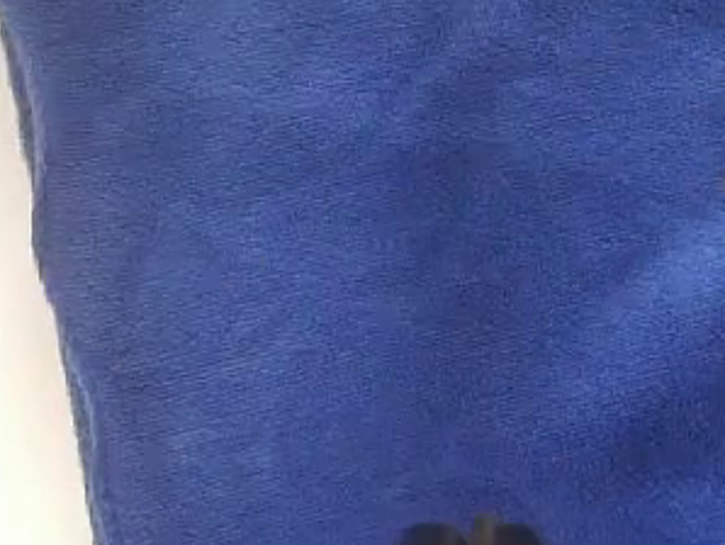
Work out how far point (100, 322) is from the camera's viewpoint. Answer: 28.2 cm
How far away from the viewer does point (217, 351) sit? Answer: 28.6 cm
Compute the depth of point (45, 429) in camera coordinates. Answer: 28.5 cm
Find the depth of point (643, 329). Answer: 28.8 cm
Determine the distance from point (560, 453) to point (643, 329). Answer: 3.7 cm
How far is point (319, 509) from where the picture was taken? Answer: 28.0 cm
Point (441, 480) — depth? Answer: 28.1 cm
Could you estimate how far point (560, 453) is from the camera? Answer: 28.3 cm
